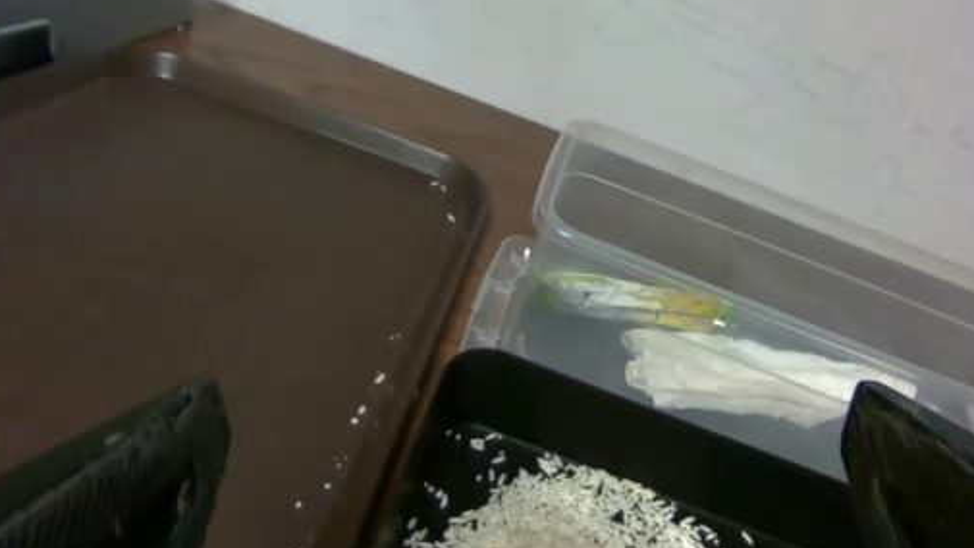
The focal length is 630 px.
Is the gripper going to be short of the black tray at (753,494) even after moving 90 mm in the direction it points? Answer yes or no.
yes
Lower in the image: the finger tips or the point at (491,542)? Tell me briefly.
In the image, the point at (491,542) appears lower than the finger tips.
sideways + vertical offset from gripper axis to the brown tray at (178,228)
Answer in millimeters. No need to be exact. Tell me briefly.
Shift 191 mm to the left and 81 mm down.
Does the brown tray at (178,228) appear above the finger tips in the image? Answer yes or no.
Yes.
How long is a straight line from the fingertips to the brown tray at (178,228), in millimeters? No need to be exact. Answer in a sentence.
The distance from the fingertips to the brown tray at (178,228) is 309 mm.
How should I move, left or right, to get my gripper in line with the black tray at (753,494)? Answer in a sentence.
The side of the gripper that the black tray at (753,494) is on is the right.
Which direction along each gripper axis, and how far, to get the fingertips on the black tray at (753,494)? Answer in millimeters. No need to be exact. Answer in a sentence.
Move the gripper 105 mm to the right, 172 mm down and 137 mm forward.
